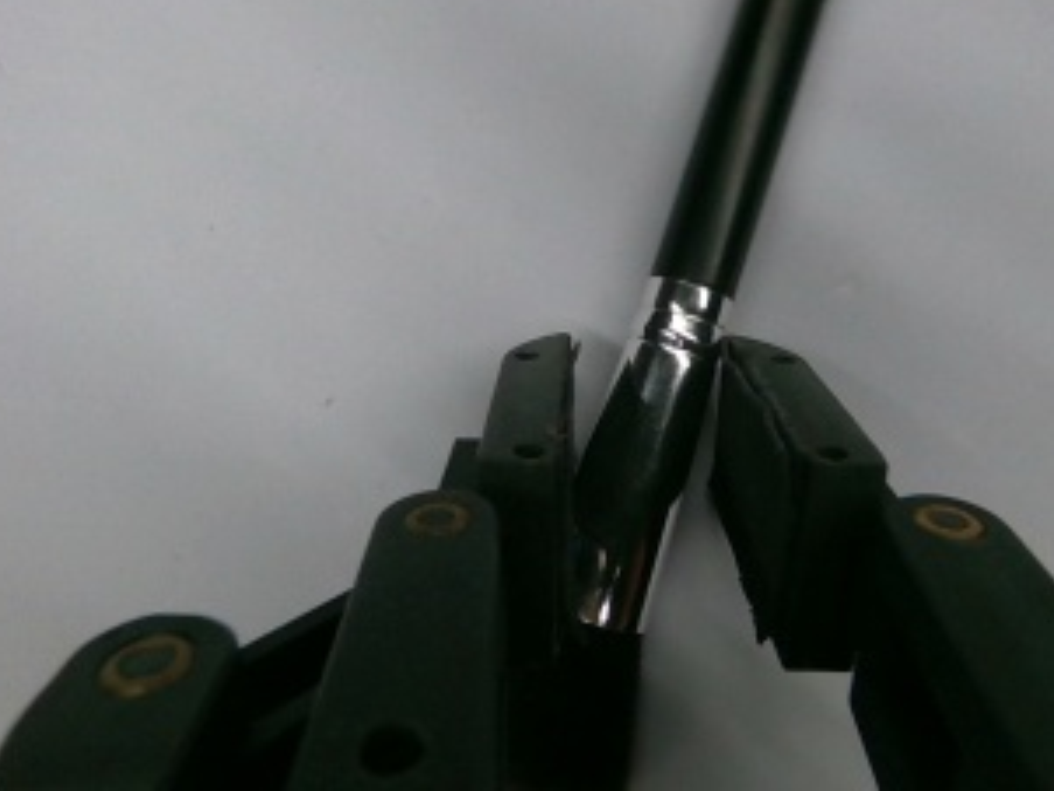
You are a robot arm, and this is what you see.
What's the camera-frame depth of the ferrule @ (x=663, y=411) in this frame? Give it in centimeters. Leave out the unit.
9.0

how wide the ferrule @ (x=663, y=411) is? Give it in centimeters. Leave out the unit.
1.2

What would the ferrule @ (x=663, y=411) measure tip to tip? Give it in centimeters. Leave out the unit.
4.1

